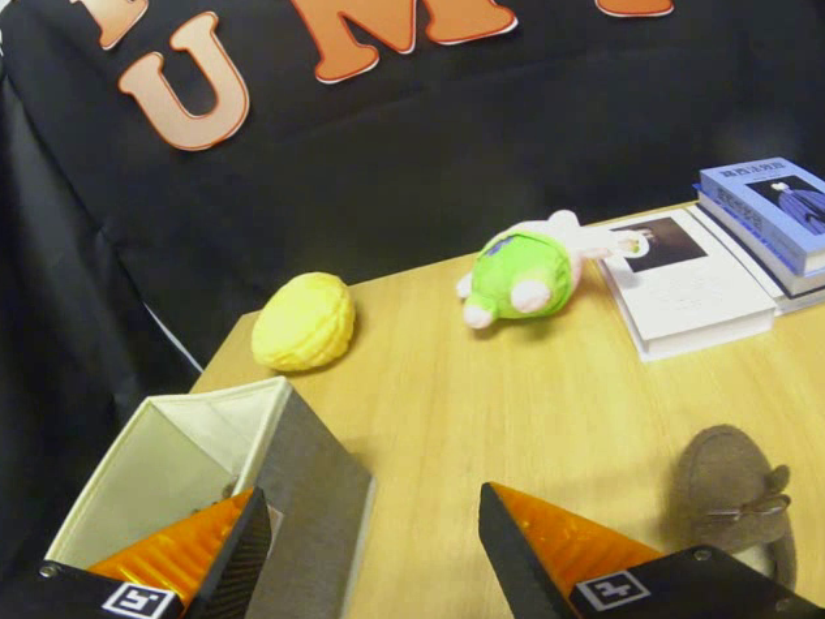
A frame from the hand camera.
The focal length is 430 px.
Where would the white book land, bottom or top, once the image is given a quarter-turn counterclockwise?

Top.

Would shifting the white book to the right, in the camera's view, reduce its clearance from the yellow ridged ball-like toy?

No.

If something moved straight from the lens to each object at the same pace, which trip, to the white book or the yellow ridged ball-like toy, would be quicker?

The white book.

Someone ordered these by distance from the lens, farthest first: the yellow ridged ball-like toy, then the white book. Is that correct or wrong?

Correct.

